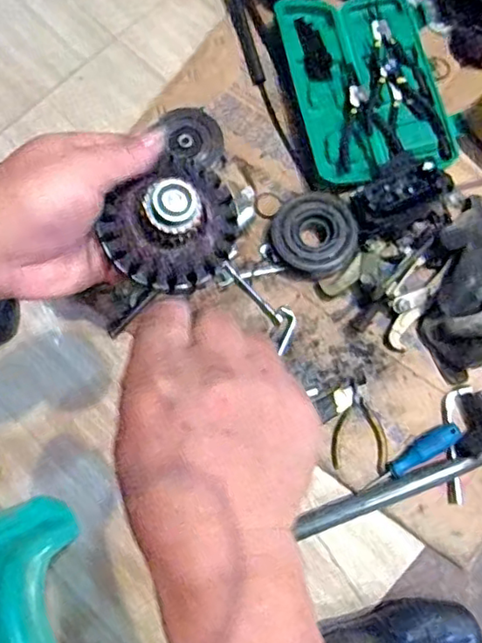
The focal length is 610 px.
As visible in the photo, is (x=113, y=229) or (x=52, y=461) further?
(x=52, y=461)

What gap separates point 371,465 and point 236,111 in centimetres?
53.1

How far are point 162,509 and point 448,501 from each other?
2.008 feet

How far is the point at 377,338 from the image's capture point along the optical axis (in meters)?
0.80

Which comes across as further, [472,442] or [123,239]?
[472,442]

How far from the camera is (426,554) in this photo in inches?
29.06

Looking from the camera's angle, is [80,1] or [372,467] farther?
[80,1]

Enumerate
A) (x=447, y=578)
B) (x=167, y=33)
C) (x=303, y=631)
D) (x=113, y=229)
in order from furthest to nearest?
(x=167, y=33)
(x=447, y=578)
(x=113, y=229)
(x=303, y=631)

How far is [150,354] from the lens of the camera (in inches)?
9.37

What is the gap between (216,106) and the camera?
88.5 centimetres

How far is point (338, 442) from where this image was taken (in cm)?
75.7

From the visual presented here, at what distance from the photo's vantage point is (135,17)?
0.93m

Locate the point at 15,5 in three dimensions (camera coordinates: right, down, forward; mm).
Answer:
(-344, -483, 935)

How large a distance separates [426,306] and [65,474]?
1.671 ft

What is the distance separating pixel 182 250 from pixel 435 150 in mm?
616

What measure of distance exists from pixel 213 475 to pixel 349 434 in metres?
0.55

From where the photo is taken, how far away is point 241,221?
0.82 meters

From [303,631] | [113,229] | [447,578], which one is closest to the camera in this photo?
[303,631]

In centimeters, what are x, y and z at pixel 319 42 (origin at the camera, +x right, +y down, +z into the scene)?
(11.5, -41.1, 88.7)

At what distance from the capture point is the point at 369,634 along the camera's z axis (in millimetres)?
654

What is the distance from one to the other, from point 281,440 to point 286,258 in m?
0.56

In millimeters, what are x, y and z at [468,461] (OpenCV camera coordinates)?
(273, 169, 720)

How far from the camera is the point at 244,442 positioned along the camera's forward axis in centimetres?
23.2
